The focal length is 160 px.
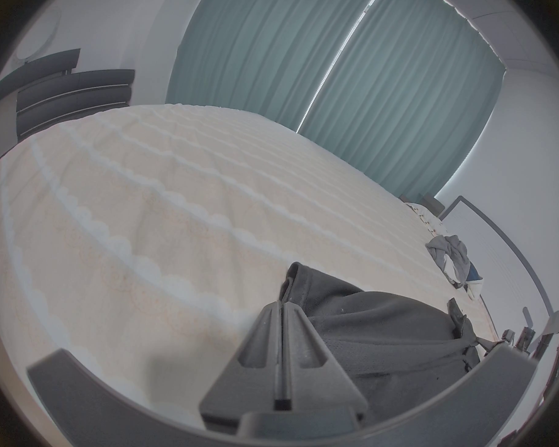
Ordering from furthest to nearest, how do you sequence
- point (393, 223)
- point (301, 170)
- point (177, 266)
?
1. point (393, 223)
2. point (301, 170)
3. point (177, 266)

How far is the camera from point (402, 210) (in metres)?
0.81

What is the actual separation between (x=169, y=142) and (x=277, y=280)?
0.28 m

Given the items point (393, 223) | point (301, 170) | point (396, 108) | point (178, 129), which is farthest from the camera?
point (396, 108)

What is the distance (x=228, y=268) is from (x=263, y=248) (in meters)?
0.04

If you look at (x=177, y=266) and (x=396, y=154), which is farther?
(x=396, y=154)

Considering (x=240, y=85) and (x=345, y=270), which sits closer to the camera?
(x=345, y=270)

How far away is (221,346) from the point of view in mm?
80

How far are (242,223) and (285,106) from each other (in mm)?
1558

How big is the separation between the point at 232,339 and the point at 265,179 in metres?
0.23

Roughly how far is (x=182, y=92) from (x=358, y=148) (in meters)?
2.13

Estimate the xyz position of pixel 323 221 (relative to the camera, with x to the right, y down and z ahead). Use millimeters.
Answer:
(71, -4, 251)

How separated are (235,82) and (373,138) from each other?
4.768 feet

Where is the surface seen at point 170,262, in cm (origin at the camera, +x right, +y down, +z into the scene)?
(-8.2, 2.9, 10.3)

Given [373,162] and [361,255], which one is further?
[373,162]

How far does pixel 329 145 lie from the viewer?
1381 millimetres

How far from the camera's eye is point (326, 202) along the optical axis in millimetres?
313

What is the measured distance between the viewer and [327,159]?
0.74 meters

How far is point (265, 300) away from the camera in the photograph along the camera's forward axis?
0.387 ft

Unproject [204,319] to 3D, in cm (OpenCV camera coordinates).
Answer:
(-4.9, 6.3, 8.8)

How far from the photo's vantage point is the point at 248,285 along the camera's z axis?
12.1cm

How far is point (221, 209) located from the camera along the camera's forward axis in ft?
0.55

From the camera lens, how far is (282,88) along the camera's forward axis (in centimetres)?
118.6
